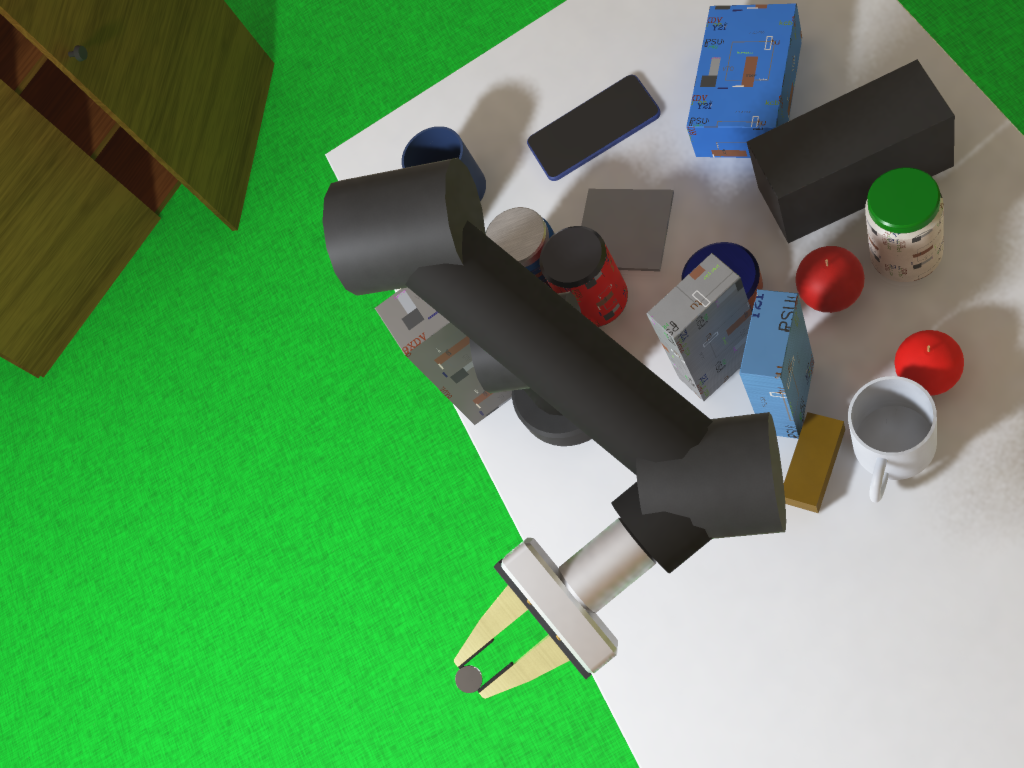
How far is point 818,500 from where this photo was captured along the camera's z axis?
1190 mm

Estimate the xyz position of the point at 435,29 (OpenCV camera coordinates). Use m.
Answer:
(-0.170, -0.788, 2.679)

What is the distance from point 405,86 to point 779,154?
5.023ft

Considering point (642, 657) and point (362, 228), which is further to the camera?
point (642, 657)

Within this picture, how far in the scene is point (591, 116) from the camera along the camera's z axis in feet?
4.811

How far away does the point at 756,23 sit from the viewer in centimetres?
137.4

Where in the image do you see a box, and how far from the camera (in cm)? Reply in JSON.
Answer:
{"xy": [704, 326], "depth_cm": 116.9}

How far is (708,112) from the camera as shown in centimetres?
135.0

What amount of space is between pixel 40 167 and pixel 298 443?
0.759 meters

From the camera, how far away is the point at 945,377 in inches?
46.10

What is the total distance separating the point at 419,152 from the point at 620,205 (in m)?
0.257

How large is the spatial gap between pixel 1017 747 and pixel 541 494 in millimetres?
522

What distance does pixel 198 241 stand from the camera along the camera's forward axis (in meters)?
2.664

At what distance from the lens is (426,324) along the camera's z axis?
3.915 ft

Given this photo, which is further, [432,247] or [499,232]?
[499,232]

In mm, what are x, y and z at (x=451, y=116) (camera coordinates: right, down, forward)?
(-78, -343, 1545)

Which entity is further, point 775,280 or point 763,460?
point 775,280

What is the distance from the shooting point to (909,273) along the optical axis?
1.246 m
